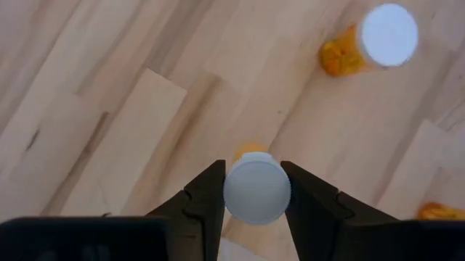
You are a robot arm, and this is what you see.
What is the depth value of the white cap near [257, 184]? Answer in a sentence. From the viewpoint of this photo, the white cap near [257, 184] is 90 millimeters away.
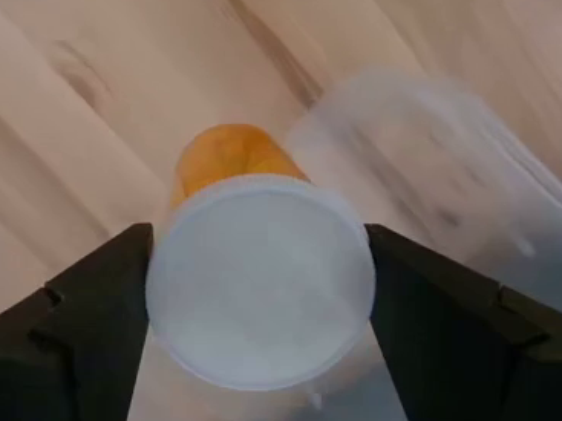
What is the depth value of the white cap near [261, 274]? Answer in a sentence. From the viewpoint of this photo, the white cap near [261, 274] is 92 millimeters away.
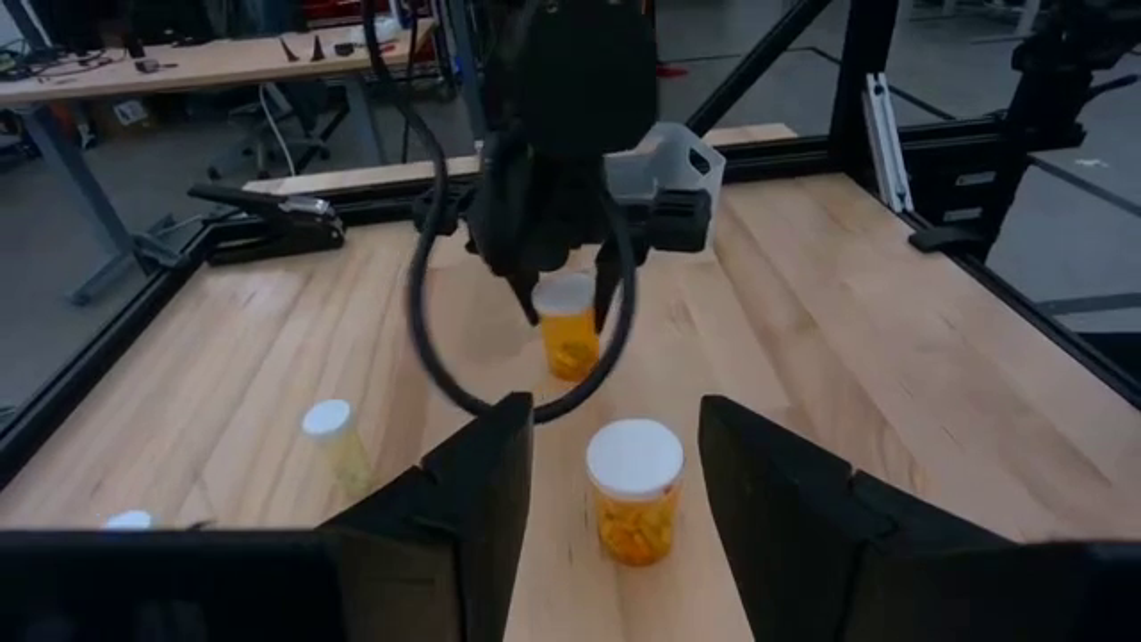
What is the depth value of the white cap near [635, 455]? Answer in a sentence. From the viewpoint of this photo, the white cap near [635, 455] is 271 millimeters away.
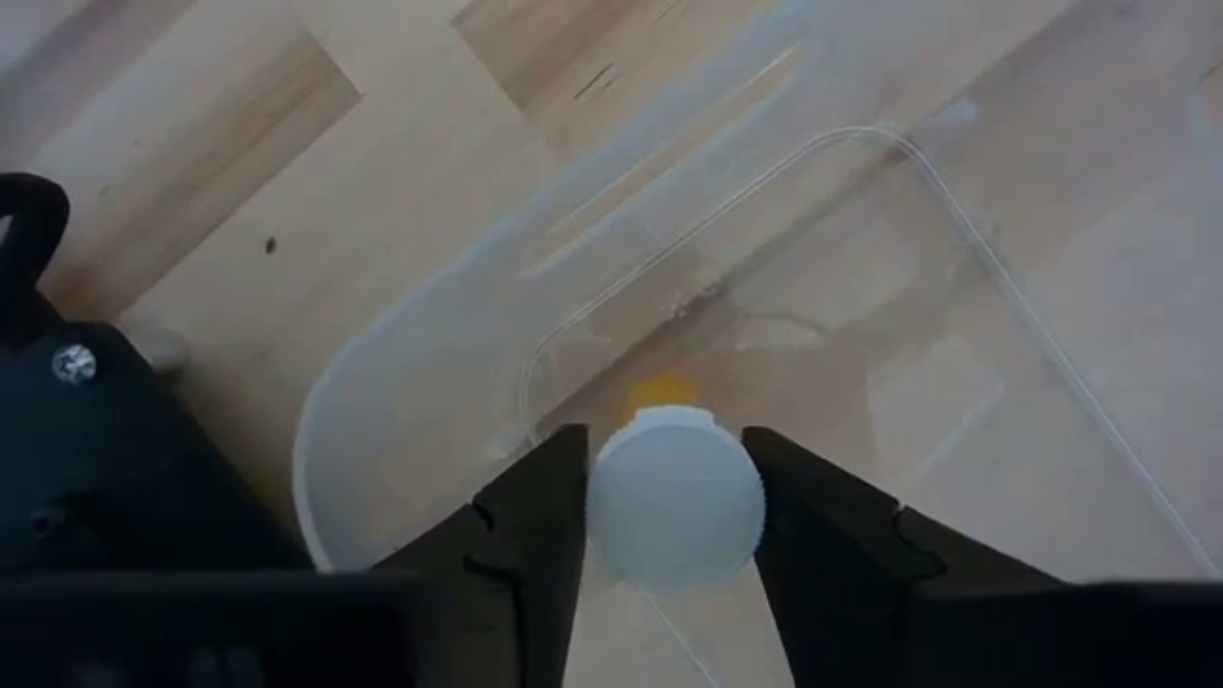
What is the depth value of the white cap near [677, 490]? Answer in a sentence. From the viewpoint of this photo, the white cap near [677, 490] is 90 millimeters away.
